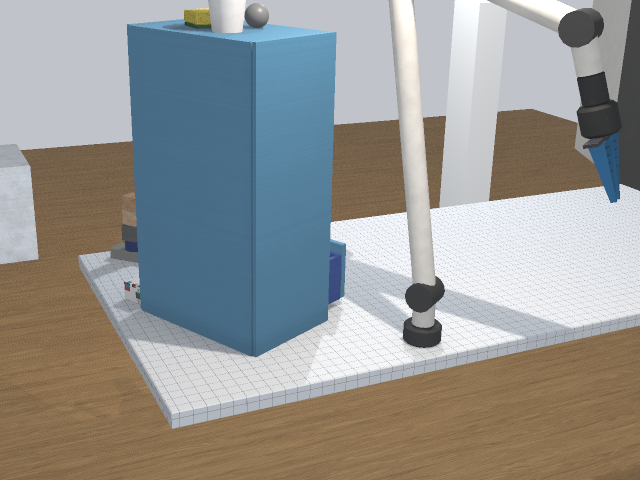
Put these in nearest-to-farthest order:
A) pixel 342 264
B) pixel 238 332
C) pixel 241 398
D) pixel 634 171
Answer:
pixel 241 398 → pixel 238 332 → pixel 342 264 → pixel 634 171

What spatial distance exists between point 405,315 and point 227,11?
26.61 inches

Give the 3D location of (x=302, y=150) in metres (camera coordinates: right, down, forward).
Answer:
(-0.030, -0.154, 1.516)

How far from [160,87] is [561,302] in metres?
0.911

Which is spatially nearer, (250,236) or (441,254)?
(250,236)

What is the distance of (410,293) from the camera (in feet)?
5.184

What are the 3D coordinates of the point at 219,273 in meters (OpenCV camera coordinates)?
(-0.177, 0.059, 1.550)

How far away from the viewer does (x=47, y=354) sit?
127.03 inches

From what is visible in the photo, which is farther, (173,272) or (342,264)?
(342,264)

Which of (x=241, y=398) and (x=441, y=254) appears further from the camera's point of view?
(x=441, y=254)

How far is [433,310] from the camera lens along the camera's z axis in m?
1.596

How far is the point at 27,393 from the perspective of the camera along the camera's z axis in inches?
116.65

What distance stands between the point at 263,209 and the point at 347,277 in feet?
1.574

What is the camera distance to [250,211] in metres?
1.461

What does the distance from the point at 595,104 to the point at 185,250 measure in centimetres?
74.4

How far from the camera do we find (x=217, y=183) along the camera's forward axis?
149.4 cm

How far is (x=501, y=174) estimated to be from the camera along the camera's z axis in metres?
5.685

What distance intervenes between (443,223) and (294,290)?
0.773m

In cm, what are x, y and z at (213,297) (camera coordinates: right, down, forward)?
(-19.1, 10.3, 157.7)

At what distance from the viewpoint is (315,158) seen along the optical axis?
61.02 inches

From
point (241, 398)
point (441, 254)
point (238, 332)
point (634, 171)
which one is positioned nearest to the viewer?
point (241, 398)

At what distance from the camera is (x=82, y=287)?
12.498 ft

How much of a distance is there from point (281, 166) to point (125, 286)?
479mm
